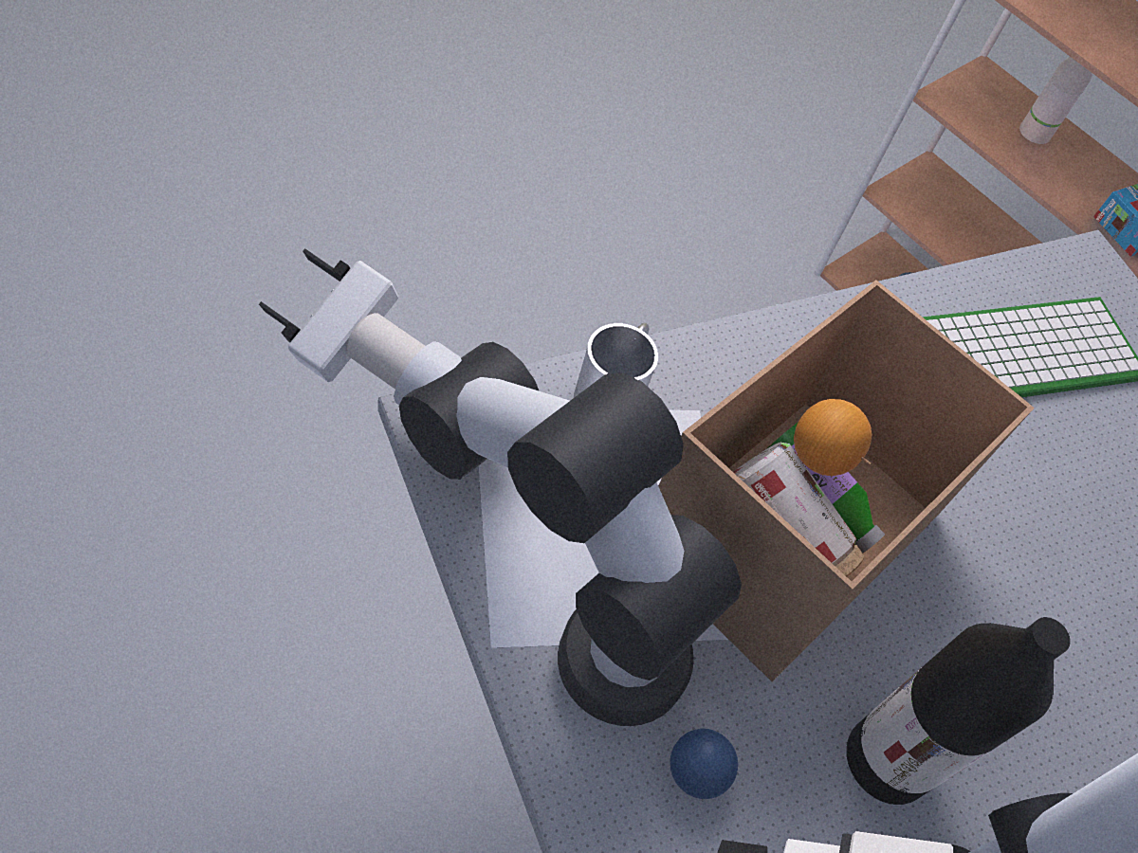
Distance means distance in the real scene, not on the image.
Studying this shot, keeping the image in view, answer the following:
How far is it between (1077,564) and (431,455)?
0.735m

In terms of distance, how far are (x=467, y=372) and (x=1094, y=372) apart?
81.6 cm

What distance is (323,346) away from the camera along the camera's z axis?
1.157 metres

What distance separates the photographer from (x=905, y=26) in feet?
10.127

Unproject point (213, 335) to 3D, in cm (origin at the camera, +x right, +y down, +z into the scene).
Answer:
(-67.9, -17.5, 217.2)

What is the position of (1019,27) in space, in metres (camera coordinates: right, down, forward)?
(1.258, -1.112, 3.170)

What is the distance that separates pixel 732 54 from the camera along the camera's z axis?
114.07 inches

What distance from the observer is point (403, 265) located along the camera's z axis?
2.341m

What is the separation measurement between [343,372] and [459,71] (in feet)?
3.019

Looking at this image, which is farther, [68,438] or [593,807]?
[68,438]

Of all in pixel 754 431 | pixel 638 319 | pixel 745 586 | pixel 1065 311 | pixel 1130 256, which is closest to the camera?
pixel 745 586

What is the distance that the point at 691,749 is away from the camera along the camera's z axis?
3.381 ft

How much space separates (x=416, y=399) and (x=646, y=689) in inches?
13.96

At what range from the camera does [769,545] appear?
3.328 feet

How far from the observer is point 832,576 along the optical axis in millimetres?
971

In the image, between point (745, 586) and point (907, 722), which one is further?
point (745, 586)

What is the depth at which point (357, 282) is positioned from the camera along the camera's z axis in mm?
1174
